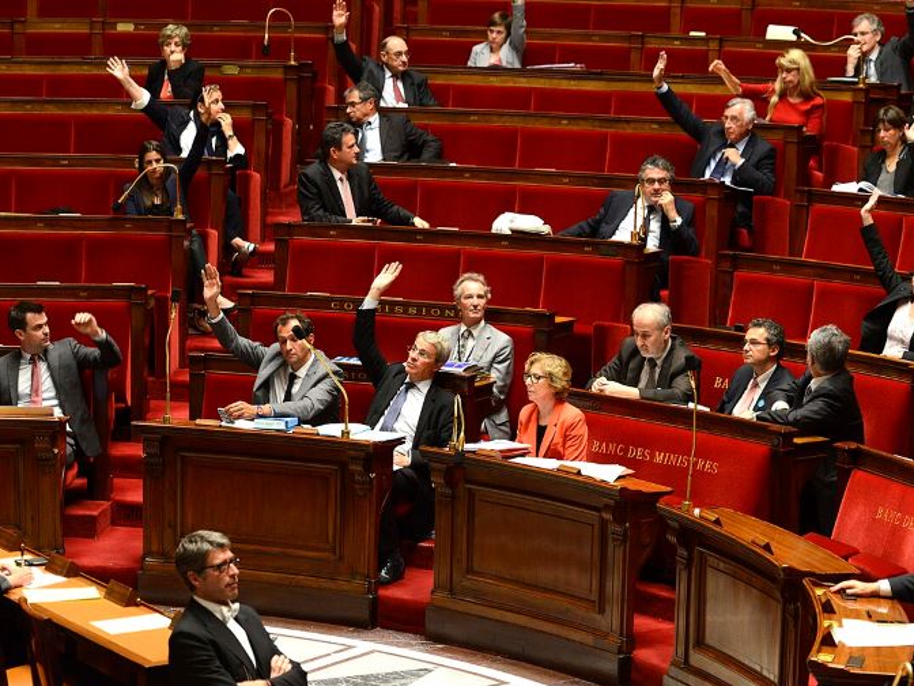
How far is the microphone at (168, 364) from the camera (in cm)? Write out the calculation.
Edges: (174, 290), (166, 423)
True size parallel to the image plane ≈ 36.9 cm
Size in the image = √((174 − 166)² + (423 − 290)²) = 133 px
Focal length ≈ 3460 px
Depth = focal length × true size ÷ size in the image = 3460 × 36.9 ÷ 133 = 960.0 cm
